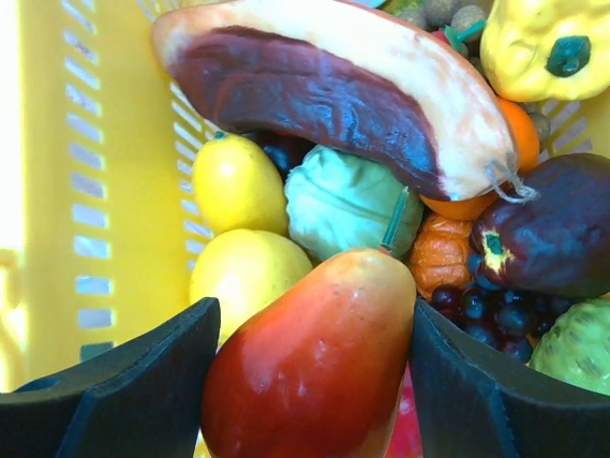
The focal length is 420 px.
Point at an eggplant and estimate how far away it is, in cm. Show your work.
Location: (574, 241)
Edges: (553, 294), (575, 154)
Span in the image = √((575 − 553)² + (294 − 154)²) = 142 px
Actual span ≈ 7.0 cm
Depth = focal length × actual span / span in the image = 420 × 7.0 / 142 = 20.7 cm
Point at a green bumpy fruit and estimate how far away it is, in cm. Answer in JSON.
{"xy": [609, 348], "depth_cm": 19.0}
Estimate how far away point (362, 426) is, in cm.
11.3
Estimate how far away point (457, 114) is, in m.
0.210
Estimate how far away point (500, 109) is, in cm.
20.3
